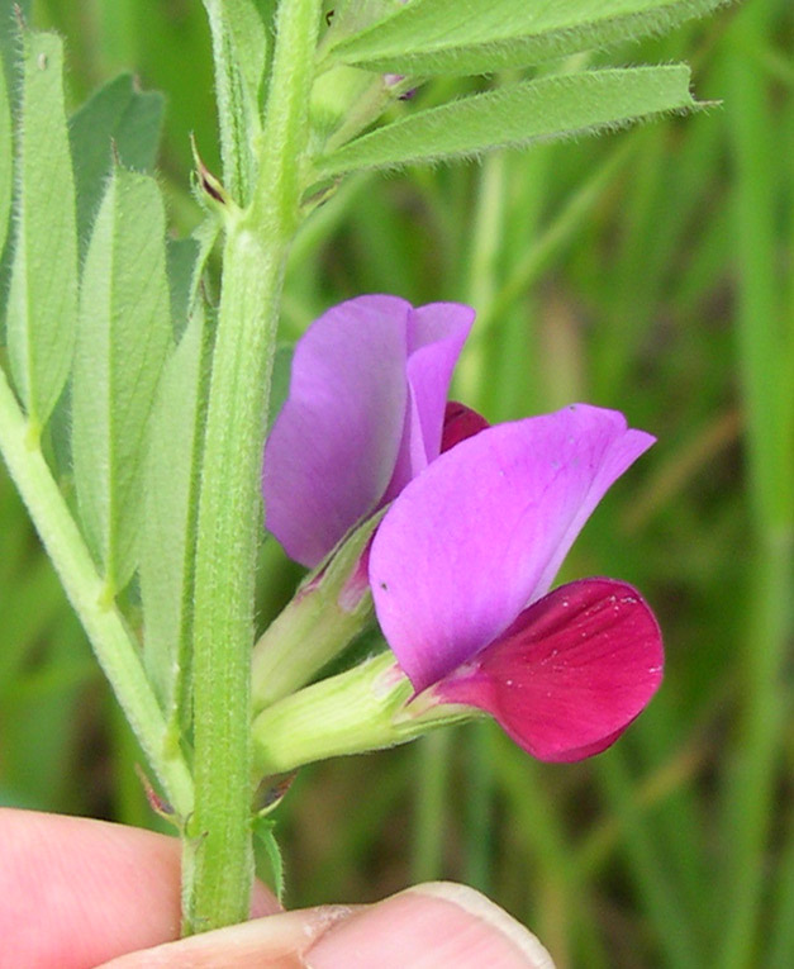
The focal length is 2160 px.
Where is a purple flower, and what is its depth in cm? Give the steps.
Position in the image: (505, 576)
Edges: (488, 430), (554, 759)
Apparent size = sqrt((554 - 488)^2 + (759 - 430)^2) = 336 px
True size ≈ 1.8 cm
Distance from the camera = focal length * true size / apparent size = 2160 * 1.8 / 336 = 11.6 cm
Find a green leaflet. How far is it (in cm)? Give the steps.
Position in the image: (118, 365)
Edges: (110, 593), (133, 175)
Apparent size = sqrt((133 - 110)^2 + (593 - 175)^2) = 419 px
True size ≈ 2.3 cm
Distance from the camera = focal length * true size / apparent size = 2160 * 2.3 / 419 = 11.9 cm
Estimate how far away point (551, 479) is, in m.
0.114
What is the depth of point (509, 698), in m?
0.116
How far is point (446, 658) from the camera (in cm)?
11.7
